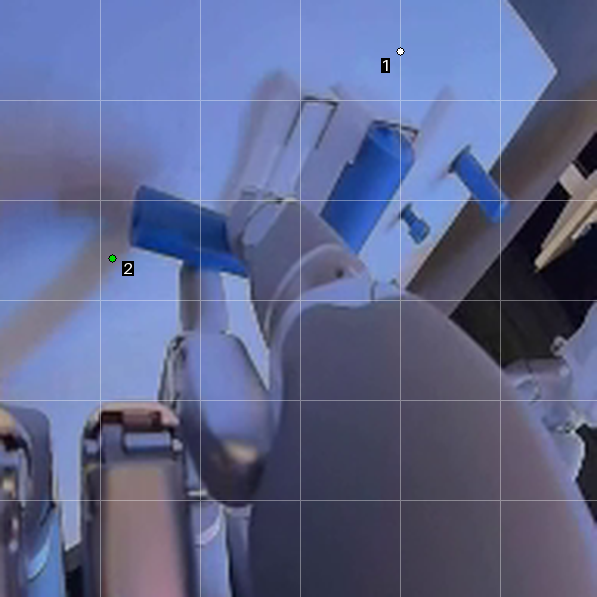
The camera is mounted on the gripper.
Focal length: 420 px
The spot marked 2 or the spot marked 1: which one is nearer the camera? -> spot marked 2
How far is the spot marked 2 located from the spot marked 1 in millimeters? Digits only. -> 139
